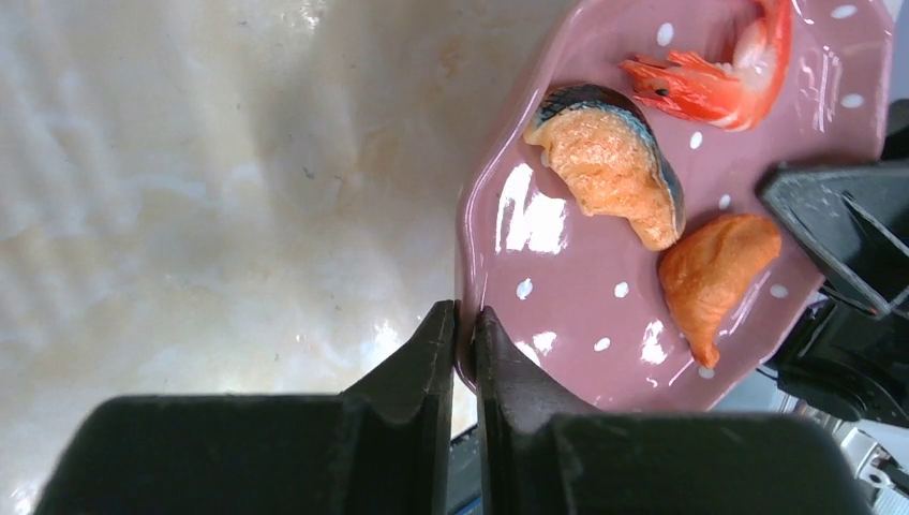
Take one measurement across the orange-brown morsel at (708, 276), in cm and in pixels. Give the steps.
Actual size ≈ 5.0 cm
Edge pixels: (679, 328), (744, 215)
Size in the image = √((744 - 679)² + (328 - 215)²) = 130 px
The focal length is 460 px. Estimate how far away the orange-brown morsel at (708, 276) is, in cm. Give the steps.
Distance from the camera = focal length · actual size / size in the image = 460 · 5.0 / 130 = 17.7 cm
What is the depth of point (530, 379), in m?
0.087
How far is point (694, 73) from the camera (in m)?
0.140
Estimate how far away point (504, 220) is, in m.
0.146
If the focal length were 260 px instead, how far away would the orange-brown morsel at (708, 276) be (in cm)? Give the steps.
Distance from the camera = focal length · actual size / size in the image = 260 · 5.0 / 130 = 10.0 cm
